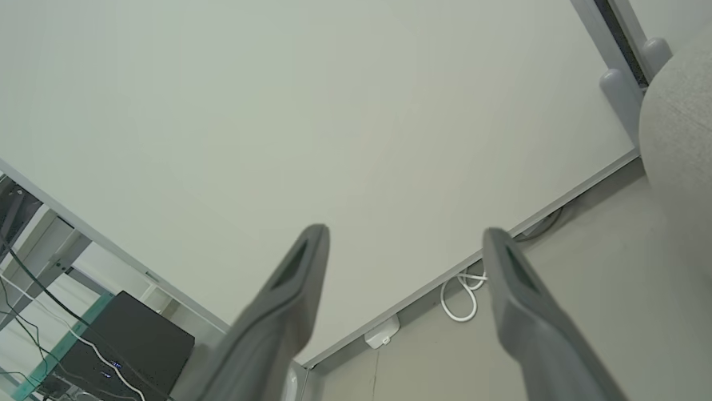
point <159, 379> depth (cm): 200.0
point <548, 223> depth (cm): 81.1
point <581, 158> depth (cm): 68.9
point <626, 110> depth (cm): 63.6
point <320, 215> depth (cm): 80.1
